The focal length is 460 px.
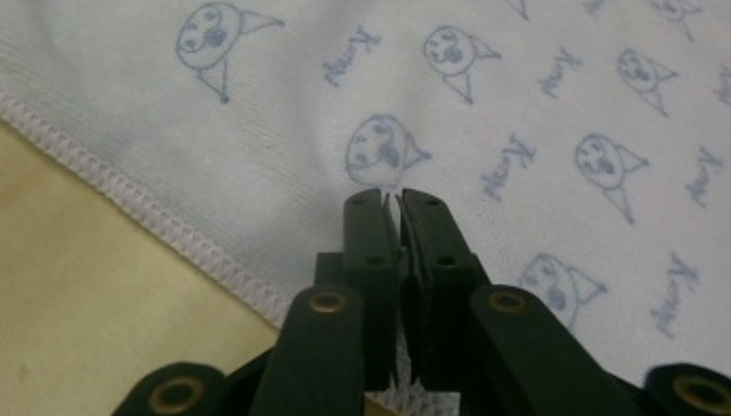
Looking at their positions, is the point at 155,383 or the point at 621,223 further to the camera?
the point at 621,223

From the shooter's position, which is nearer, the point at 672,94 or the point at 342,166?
the point at 342,166

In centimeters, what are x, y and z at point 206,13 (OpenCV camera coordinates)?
(-4.7, -5.7, 13.3)

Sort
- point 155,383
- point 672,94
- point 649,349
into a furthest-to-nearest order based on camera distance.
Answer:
point 672,94 > point 649,349 > point 155,383

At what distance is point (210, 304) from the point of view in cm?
10.8

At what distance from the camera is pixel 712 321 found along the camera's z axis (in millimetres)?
155

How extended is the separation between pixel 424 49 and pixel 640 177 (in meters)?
0.10

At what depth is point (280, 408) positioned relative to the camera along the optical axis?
5.2 cm

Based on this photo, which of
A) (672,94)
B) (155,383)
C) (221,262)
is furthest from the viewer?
(672,94)

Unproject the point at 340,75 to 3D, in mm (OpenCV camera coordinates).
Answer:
(-8, -42, 146)

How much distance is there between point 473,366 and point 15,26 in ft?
0.46

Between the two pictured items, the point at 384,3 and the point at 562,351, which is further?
the point at 384,3

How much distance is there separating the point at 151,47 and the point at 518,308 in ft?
0.38

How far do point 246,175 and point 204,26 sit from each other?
0.05 m

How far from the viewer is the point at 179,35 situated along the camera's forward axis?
128 mm

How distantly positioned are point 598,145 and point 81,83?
0.17 metres

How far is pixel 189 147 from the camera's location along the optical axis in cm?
11.3

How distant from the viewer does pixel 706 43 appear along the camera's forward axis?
0.22m

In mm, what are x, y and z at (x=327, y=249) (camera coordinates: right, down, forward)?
(-9, 10, 112)

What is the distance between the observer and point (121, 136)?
111 millimetres

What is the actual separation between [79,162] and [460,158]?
111mm

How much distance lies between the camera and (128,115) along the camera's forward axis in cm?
11.4

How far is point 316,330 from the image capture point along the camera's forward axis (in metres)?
0.06
